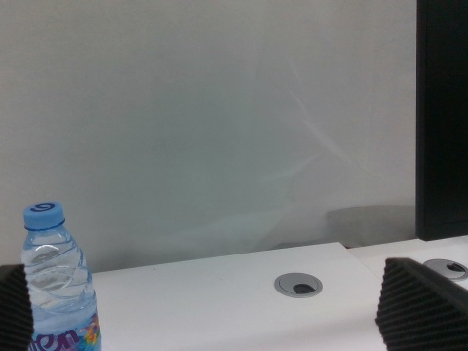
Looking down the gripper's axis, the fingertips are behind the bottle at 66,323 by 8 in.
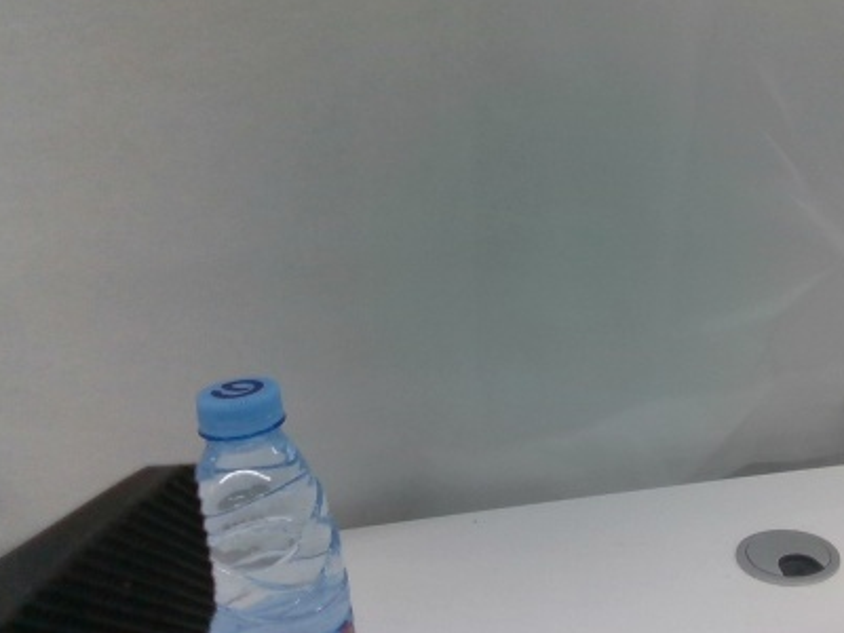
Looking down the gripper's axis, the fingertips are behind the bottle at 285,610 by 7 in.
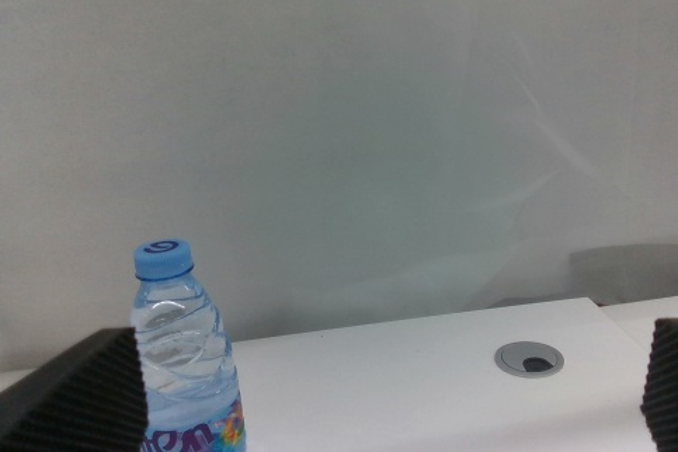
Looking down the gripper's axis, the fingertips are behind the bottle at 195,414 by 8 in.
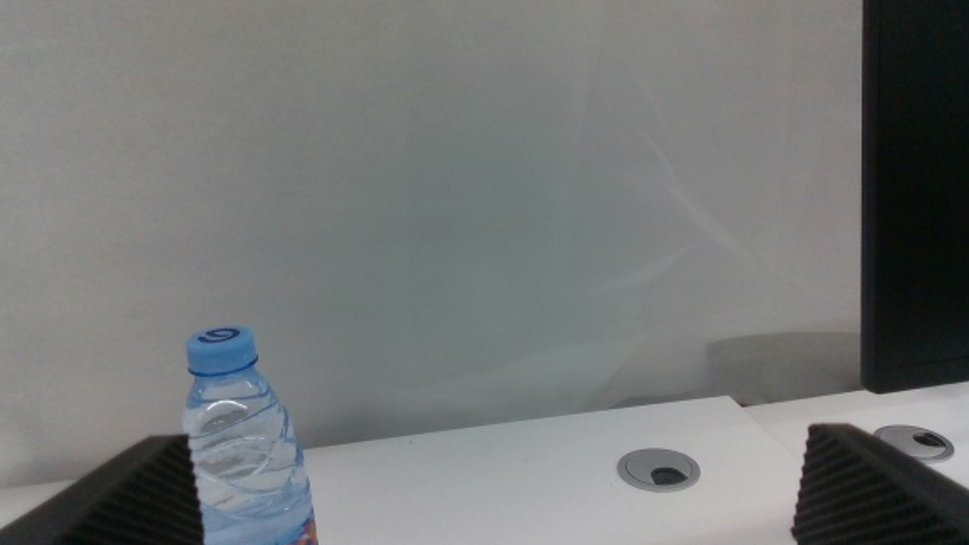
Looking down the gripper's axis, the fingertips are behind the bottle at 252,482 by 8 in.
